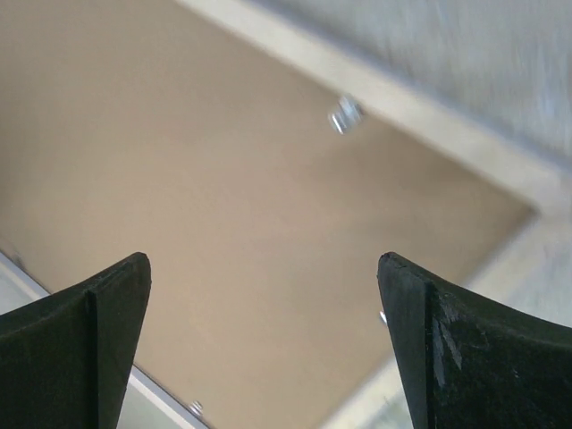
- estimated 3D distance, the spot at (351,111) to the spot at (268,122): 1.8 in
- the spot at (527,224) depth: 7.0 in
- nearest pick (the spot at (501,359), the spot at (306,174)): the spot at (501,359)
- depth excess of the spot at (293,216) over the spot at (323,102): 1.3 in
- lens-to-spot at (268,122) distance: 8.4 in
